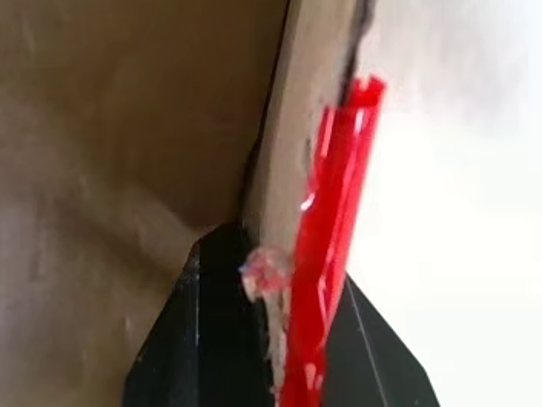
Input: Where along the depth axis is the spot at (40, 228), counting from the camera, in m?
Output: Somewhere near 0.091 m.
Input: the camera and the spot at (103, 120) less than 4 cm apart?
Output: no
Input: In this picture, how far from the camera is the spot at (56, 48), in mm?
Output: Looks like 81 mm.
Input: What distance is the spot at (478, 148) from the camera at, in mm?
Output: I'd say 146 mm.
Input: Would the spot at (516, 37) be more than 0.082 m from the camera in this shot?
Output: yes
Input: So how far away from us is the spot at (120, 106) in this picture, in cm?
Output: Around 8.9 cm.
